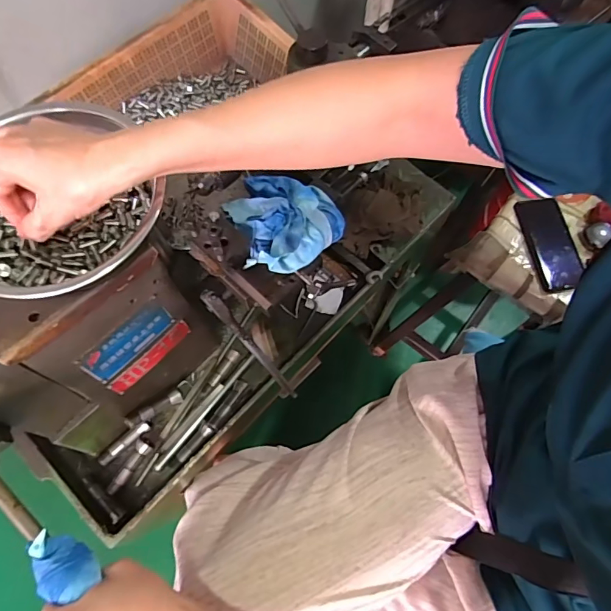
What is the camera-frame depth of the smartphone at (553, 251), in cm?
69.6
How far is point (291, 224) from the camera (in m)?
0.432
